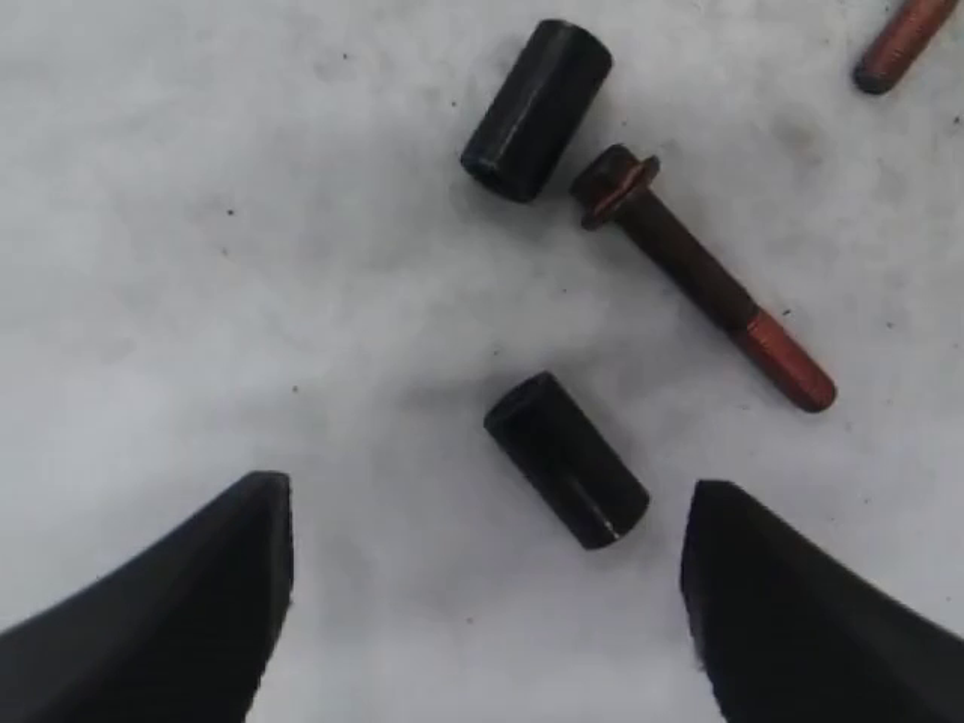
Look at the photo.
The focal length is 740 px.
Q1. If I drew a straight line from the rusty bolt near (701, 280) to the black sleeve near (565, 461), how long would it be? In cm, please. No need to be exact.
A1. 5 cm

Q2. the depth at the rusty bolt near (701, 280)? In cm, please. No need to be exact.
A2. 16 cm

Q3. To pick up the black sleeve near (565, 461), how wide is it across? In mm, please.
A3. 17 mm

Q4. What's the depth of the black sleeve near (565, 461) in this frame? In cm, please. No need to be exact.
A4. 15 cm

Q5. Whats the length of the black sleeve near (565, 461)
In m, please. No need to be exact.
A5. 0.04 m

